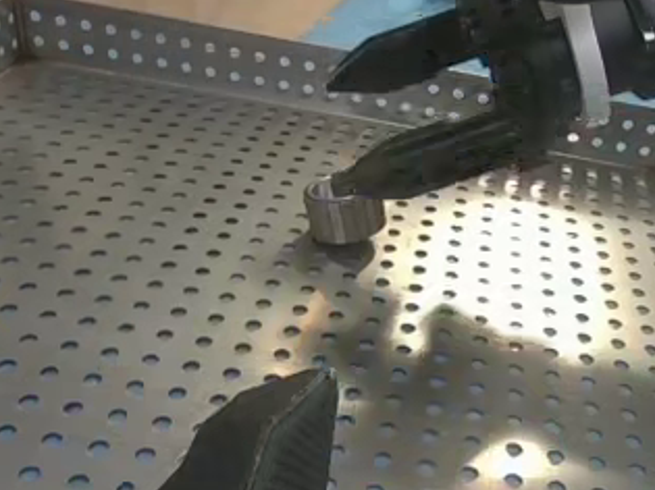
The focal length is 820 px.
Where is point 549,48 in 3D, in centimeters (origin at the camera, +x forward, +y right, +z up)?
(31.1, 8.5, 7.5)

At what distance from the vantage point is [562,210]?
417 mm

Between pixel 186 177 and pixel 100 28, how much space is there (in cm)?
15.0

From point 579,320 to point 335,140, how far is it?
7.62 inches

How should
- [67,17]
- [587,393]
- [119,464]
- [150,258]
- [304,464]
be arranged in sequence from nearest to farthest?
1. [304,464]
2. [119,464]
3. [587,393]
4. [150,258]
5. [67,17]

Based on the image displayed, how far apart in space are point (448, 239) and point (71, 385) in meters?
0.180

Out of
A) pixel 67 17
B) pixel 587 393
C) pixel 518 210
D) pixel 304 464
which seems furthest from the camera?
pixel 67 17

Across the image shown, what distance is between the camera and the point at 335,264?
14.24 inches

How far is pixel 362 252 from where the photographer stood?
0.372 metres

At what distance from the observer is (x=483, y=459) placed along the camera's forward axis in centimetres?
26.3

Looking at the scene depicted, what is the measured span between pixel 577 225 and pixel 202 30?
0.808 ft

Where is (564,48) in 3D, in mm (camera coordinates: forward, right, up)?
(309, 90, 75)

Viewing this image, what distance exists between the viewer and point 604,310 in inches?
13.46

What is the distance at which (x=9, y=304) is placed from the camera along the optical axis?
1.062 feet

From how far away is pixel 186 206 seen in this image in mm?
395

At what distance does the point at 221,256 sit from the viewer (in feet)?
1.183

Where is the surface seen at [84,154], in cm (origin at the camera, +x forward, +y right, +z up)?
(43.2, -11.8, 4.4)

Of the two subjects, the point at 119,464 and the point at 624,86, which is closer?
the point at 119,464

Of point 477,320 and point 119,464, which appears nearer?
point 119,464

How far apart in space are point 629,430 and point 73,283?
0.220m

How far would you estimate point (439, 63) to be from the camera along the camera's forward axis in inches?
14.52

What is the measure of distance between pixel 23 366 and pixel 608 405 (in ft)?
0.677
